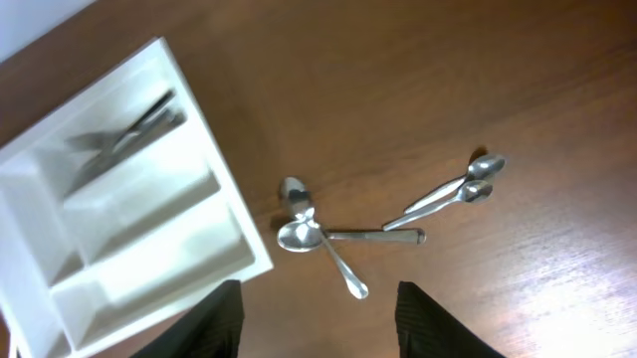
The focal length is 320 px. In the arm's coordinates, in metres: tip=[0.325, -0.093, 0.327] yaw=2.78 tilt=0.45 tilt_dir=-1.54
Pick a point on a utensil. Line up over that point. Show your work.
Utensil: at (476, 189)
Where the gripper would land: (363, 200)
Offset right in the picture ≈ 0.139 m
Offset up in the picture ≈ 0.016 m
Picture right, in the arm's axes = (cos(yaw), sin(yaw)) = (cos(2.78), sin(2.78)) = (-0.935, 0.354)
Picture up, in the arm's axes = (-sin(yaw), cos(yaw)) = (-0.354, -0.935)
Move = offset right · picture right + offset up · picture up = 0.139 · (-0.935, 0.354) + 0.016 · (-0.354, -0.935) = (-0.136, 0.034) m
Goal = tip + move = (0.325, -0.093) + (-0.136, 0.034) = (0.189, -0.059) m
Distance to move = √((-0.136)² + 0.034²) = 0.140 m
Already lined up (within 0.02 m)? 0.140 ≥ 0.02, so no
